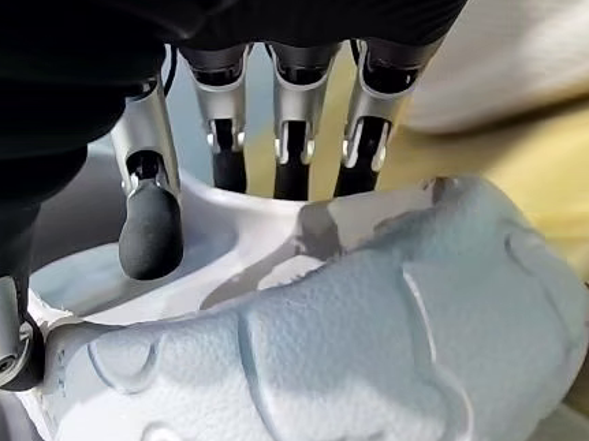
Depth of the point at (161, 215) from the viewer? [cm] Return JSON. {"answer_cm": 13.6}
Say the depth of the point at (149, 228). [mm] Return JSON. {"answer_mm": 133}
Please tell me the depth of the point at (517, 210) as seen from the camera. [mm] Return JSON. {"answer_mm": 98}
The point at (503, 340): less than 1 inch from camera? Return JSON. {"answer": false}
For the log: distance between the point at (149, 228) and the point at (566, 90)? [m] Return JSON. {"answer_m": 0.196}
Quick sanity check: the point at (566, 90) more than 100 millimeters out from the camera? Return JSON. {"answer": true}
